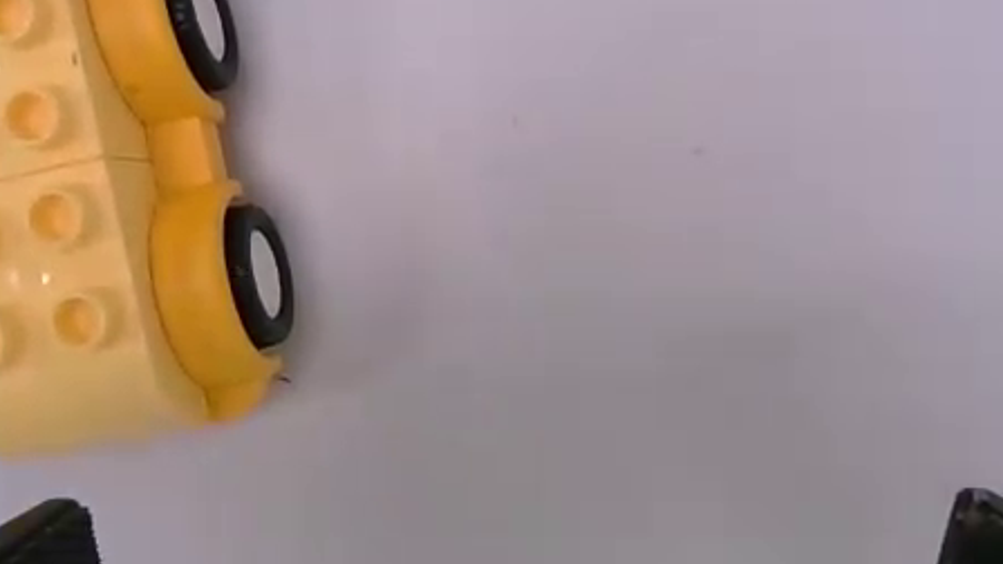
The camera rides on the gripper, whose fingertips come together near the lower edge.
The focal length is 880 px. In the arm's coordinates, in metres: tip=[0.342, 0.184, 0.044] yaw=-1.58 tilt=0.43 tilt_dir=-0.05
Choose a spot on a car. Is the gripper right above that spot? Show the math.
Car: pixel (41, 182)
Where the gripper would land: (509, 391)
Offset right in the image ≈ -0.071 m
Offset up in the image ≈ 0.041 m
Image right, in the arm's axes = (cos(yaw), sin(yaw)) = (cos(-1.58), sin(-1.58)) = (-0.009, -1.000)
Image up, in the arm's axes = (-sin(yaw), cos(yaw)) = (1.000, -0.009)
Move = offset right × image right + offset up × image up = -0.071 × (-0.009, -1.000) + 0.041 × (1.000, -0.009) = (0.042, 0.071) m
Target = tip + move = (0.342, 0.184) + (0.042, 0.071) = (0.384, 0.255) m
Distance to move = √(0.042² + 0.071²) = 0.082 m
Lined up (within 0.02 m)? 0.082 ≥ 0.02, so no
